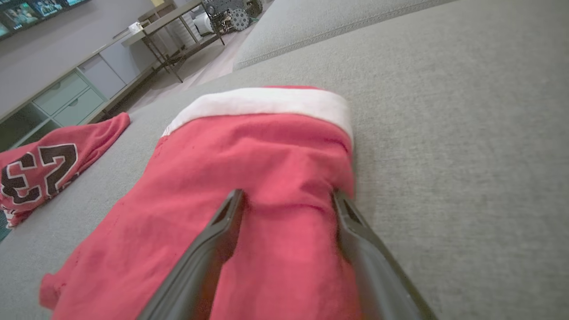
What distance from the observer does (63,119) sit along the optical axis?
1.56 m

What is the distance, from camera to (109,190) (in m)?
0.23

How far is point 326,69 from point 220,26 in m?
2.99

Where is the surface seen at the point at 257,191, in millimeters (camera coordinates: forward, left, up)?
(101, 13, -6)

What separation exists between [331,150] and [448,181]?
0.176 ft

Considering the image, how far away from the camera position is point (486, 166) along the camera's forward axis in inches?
3.71

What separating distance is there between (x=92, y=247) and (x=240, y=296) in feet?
0.32

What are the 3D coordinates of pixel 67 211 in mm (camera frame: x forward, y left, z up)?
(243, 252, -39)

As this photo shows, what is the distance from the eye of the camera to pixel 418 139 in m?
0.12

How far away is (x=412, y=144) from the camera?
4.53 inches

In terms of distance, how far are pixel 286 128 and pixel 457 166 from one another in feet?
0.27

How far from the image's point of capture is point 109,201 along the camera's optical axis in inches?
8.36

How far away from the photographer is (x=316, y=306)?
6.9cm

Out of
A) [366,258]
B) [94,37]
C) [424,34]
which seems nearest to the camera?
[366,258]

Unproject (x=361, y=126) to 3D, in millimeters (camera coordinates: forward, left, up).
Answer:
(137, -47, 32)

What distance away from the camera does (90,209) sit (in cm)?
22.1

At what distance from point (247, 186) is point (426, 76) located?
140 millimetres

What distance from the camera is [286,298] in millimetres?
75

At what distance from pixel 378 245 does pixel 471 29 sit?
203 mm

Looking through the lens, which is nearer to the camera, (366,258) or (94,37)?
(366,258)

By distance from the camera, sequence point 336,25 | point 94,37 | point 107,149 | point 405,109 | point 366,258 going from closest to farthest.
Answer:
point 366,258 < point 405,109 < point 107,149 < point 336,25 < point 94,37

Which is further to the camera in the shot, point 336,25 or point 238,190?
point 336,25
